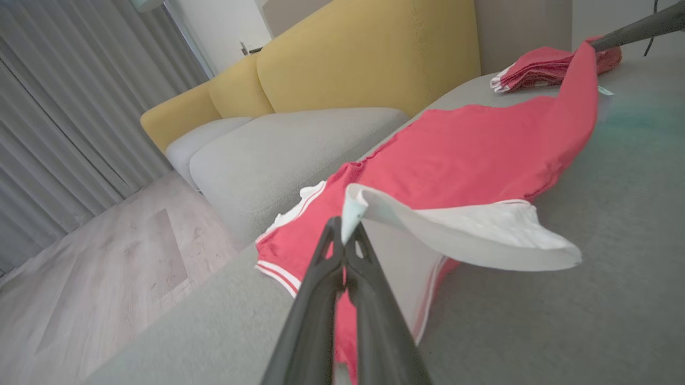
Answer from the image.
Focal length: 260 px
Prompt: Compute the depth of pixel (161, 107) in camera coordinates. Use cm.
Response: I'd say 225.4 centimeters.

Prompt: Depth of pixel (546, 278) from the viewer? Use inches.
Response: Roughly 7.3 inches.

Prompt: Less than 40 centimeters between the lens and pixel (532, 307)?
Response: yes

